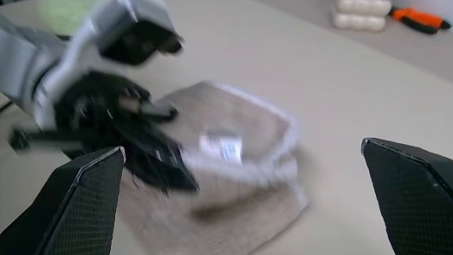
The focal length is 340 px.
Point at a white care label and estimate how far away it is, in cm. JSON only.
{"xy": [219, 144], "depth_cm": 29.9}
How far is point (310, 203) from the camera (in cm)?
27.2
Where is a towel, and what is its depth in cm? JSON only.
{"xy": [196, 236], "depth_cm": 24.7}
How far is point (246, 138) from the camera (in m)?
0.326
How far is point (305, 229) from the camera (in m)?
0.254
